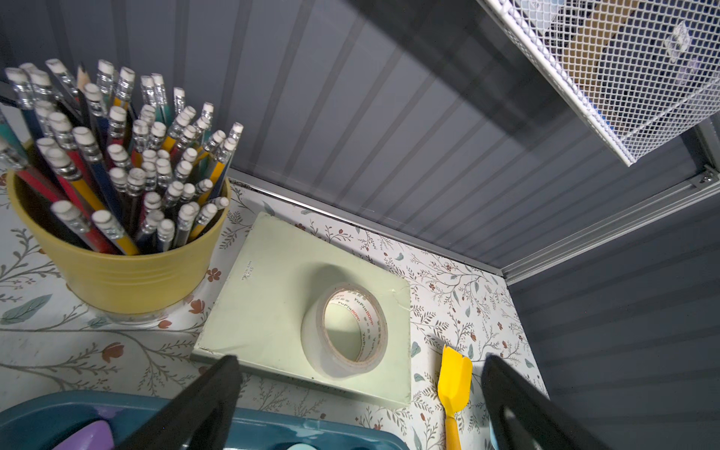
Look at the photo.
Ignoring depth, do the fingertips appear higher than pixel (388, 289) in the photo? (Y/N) N
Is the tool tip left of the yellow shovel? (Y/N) Y
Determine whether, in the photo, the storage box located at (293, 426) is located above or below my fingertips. below
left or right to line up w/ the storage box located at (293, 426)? left
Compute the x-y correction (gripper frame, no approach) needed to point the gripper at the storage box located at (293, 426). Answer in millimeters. 60 millimetres to the left, 165 millimetres down
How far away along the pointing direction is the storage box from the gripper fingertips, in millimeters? 62 millimetres
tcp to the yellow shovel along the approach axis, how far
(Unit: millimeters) 202 millimetres
